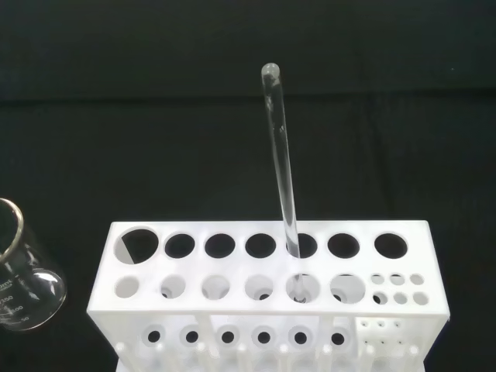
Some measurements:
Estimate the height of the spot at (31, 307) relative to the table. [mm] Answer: It's 24 millimetres up.
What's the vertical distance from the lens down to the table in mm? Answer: It's 367 millimetres up.
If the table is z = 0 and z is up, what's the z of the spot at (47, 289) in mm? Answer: Its height is 25 millimetres.
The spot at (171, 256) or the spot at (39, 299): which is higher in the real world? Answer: It's the spot at (171, 256).
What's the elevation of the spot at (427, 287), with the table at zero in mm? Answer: It's 89 millimetres up.
